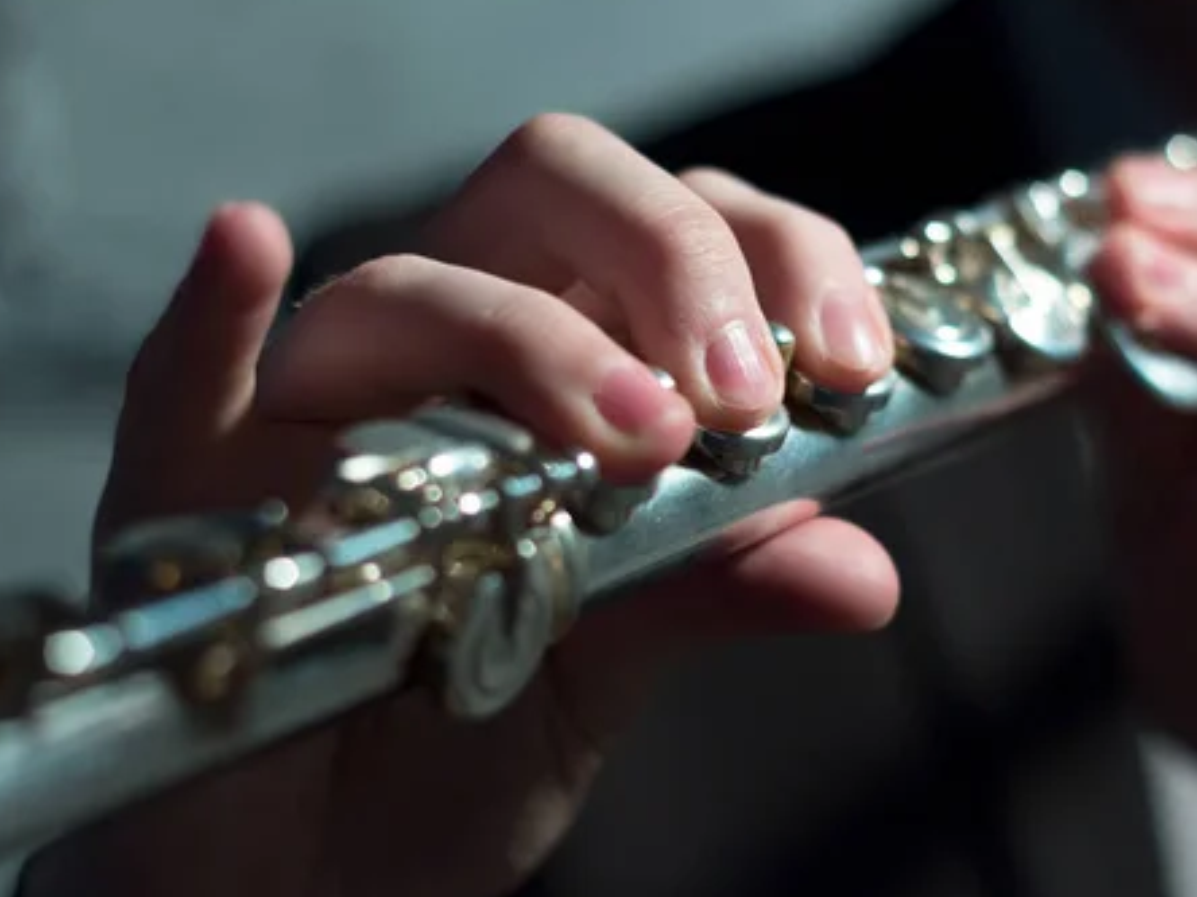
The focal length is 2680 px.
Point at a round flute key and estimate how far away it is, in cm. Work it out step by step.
Location: (497, 637)
Edge pixels: (462, 717), (537, 548)
Apparent span = √((537 − 462)² + (717 − 548)²) = 185 px
Real span ≈ 1.6 cm
Distance from the camera = focal length × real span / apparent span = 2680 × 1.6 / 185 = 23.2 cm
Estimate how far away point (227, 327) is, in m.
0.242
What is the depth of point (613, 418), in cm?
23.6
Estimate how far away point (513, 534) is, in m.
0.230
